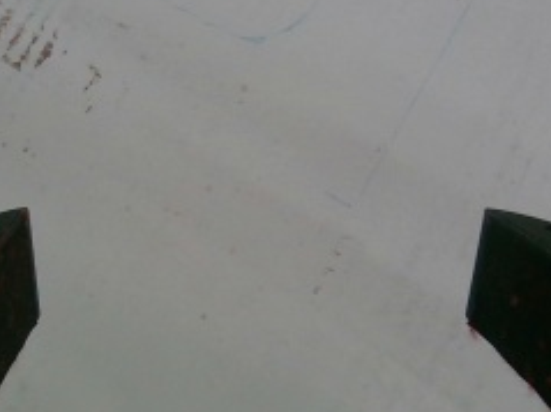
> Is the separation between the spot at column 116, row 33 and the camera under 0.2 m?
no
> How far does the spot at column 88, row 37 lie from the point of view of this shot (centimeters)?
The camera is 30 cm from the spot at column 88, row 37.
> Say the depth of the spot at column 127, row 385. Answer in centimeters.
Somewhere near 26 cm.
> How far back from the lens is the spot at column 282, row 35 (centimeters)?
It's about 30 cm away.
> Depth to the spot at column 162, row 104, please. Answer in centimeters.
The depth is 29 cm.
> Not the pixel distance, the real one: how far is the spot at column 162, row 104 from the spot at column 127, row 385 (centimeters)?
Around 16 cm, point to point.
